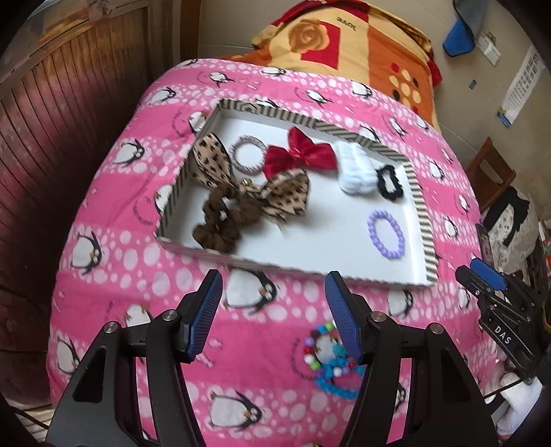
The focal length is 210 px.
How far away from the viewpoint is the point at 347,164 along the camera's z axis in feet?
0.865

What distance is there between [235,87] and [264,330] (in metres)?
0.383

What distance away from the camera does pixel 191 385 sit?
0.146 metres

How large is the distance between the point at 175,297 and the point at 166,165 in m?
0.160

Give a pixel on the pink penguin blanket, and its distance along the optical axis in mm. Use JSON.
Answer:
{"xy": [103, 274], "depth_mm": 167}

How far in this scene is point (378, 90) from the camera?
38.6 centimetres

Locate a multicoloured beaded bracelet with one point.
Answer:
(326, 357)

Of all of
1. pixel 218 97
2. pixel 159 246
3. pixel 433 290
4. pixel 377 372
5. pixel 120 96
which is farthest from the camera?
pixel 120 96

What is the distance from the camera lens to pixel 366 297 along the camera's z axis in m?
0.221

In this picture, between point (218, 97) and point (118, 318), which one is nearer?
point (118, 318)

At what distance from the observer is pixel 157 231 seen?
0.167m

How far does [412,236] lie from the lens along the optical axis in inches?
10.69

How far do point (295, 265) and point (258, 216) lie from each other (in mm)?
65

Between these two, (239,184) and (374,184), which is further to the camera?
(374,184)

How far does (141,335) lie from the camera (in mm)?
65

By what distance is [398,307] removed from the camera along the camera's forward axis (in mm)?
224

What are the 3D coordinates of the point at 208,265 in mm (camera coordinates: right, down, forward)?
(-64, 40, 203)

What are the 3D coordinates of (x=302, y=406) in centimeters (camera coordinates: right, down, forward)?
(3.0, 18.5, 15.5)

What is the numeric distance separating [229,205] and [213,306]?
0.484 feet
